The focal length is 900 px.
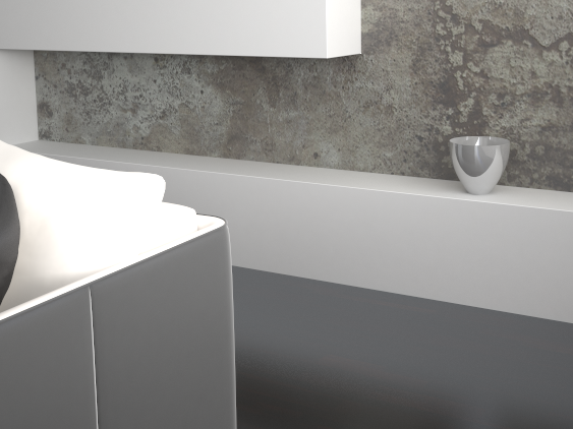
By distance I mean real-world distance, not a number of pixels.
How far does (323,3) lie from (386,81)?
44cm

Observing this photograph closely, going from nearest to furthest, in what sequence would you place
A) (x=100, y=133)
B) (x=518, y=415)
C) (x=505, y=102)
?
(x=518, y=415)
(x=505, y=102)
(x=100, y=133)

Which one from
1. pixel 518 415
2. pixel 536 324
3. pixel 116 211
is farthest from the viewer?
pixel 536 324

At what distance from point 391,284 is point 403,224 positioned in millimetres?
242

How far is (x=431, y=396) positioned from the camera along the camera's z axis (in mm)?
2543

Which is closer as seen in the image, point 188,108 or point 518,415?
point 518,415

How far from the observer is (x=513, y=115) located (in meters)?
3.28

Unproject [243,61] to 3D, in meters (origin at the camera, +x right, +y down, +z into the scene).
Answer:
(-0.19, -0.66, 3.85)

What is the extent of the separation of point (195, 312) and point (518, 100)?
6.34ft

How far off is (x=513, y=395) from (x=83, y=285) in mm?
1492

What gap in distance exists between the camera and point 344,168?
370 cm

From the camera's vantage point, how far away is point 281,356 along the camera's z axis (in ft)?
9.32

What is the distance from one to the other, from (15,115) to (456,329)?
255 centimetres

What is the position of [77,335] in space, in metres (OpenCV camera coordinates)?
(-0.33, 0.19, 1.45)

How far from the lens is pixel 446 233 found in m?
3.22

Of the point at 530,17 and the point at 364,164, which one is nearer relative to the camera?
the point at 530,17

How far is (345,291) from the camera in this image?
342 cm

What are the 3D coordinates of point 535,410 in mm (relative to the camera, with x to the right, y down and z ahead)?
(668, 521, 2449)

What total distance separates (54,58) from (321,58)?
1.52 meters

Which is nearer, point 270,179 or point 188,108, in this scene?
point 270,179

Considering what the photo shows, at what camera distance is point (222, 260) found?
5.89 ft

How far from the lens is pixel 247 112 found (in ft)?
12.8

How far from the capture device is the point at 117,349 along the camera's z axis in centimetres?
154
